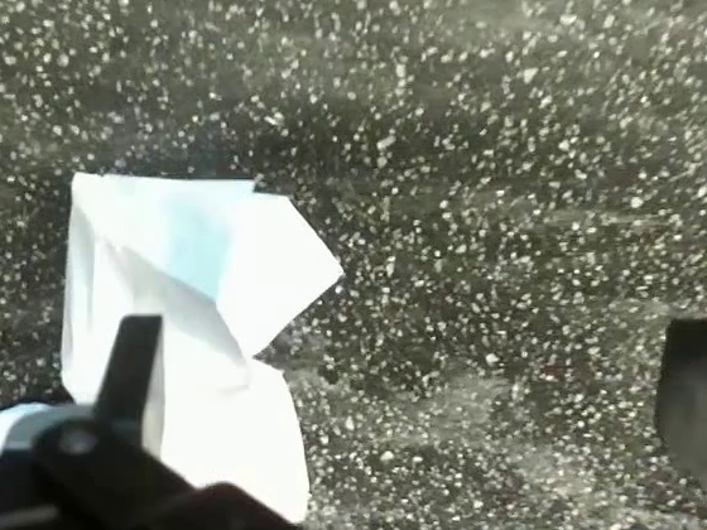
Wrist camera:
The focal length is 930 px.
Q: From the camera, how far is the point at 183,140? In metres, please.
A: Around 0.251 m.
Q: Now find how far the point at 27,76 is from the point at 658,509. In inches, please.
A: Approximately 10.8 in.
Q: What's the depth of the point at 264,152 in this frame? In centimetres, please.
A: It's roughly 25.6 cm from the lens.
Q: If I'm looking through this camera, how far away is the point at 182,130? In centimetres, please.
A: It's 24.9 cm away.
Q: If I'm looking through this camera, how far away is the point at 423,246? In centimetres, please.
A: I'd estimate 28.3 cm.
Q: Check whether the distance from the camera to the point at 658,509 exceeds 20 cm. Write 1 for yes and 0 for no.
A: 1
